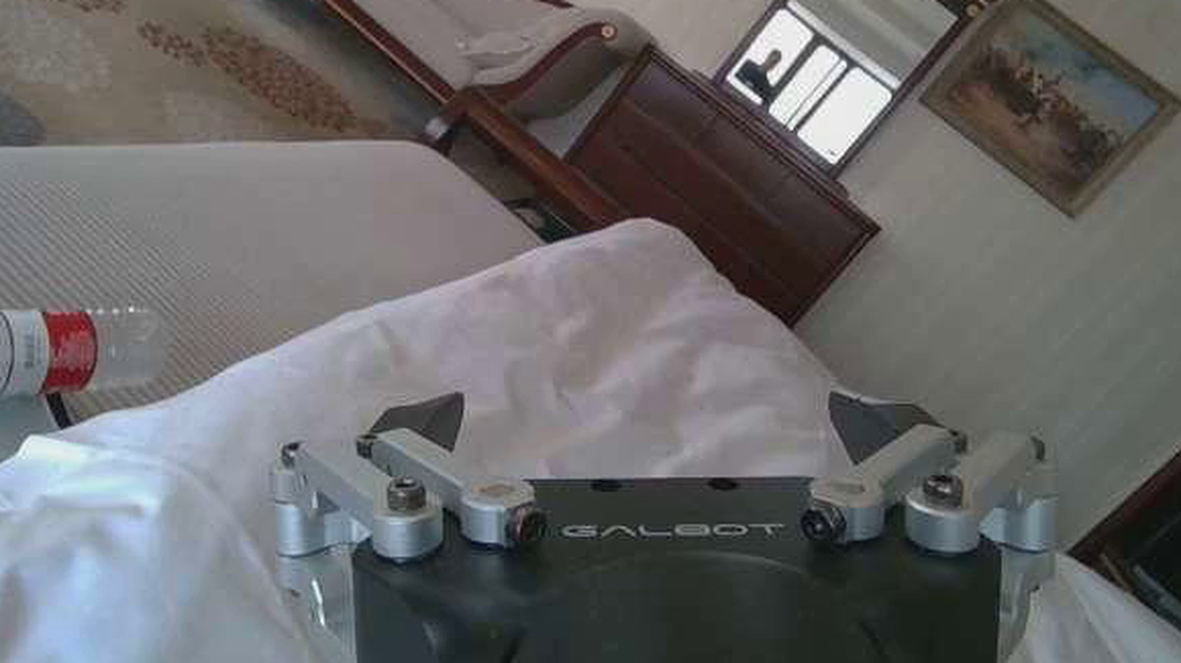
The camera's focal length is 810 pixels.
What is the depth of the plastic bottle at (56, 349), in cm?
59.2
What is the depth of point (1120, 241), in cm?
325.0
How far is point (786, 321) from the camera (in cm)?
313.1
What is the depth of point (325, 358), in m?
0.529
